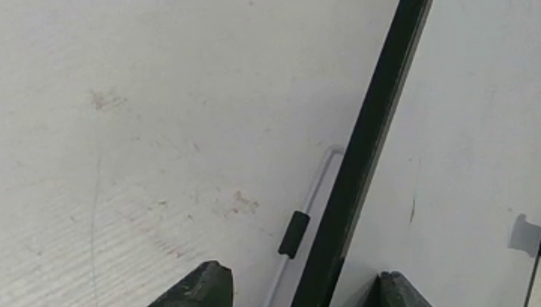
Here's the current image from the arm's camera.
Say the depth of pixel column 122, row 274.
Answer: Approximately 0.361 m.
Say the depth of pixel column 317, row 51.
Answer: Approximately 0.418 m.
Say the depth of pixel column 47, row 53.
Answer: Approximately 0.385 m.
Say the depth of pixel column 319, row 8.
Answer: Approximately 0.426 m.
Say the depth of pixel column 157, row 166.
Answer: Approximately 0.380 m.
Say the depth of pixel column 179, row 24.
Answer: Approximately 0.404 m.
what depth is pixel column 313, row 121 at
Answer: Approximately 0.405 m.
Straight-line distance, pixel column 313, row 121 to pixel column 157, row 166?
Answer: Approximately 0.099 m.
